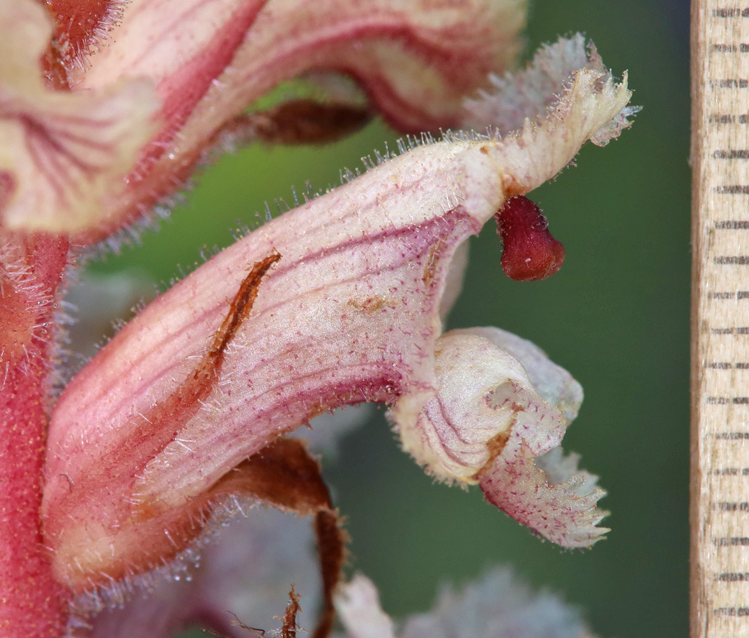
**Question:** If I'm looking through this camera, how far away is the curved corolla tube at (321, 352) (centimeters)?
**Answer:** 3.3 cm

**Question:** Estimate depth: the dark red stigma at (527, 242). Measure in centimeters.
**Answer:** 3.4 cm

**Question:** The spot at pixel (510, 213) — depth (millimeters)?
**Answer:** 33 mm

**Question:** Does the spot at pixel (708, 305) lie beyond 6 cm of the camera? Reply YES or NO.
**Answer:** NO

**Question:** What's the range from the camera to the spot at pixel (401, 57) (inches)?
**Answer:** 1.7 in

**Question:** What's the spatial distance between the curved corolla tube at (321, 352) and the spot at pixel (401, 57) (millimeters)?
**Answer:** 14 mm

